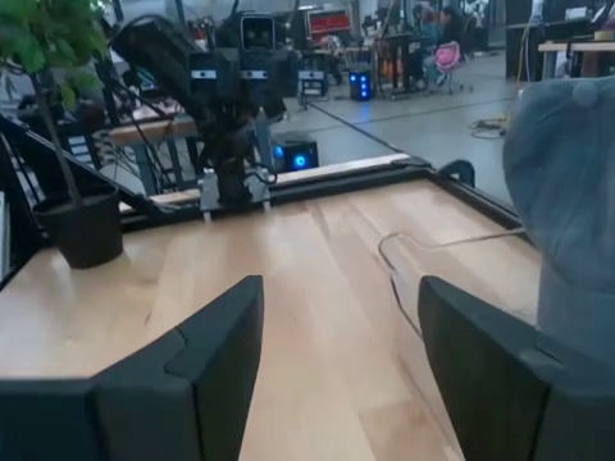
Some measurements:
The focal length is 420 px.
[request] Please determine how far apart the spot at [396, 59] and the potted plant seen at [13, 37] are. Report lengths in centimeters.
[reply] Just about 535.7 cm.
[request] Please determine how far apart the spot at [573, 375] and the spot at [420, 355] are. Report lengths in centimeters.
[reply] Just about 33.4 cm.
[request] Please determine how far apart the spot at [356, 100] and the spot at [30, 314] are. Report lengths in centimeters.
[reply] Just about 529.3 cm.
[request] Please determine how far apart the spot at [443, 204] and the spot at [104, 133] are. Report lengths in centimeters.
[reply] Just about 190.5 cm.
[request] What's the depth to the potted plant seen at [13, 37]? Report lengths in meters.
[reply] I'd estimate 0.443 m.
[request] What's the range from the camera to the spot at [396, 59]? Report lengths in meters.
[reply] About 5.226 m from the camera.
